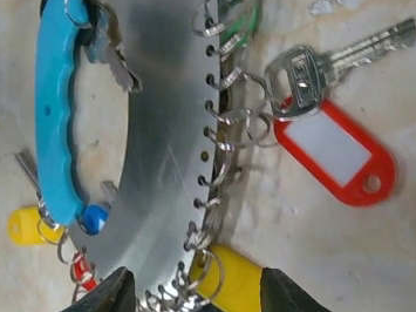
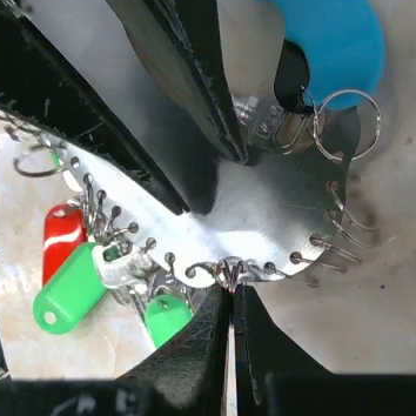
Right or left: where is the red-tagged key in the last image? left
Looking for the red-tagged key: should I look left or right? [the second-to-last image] right
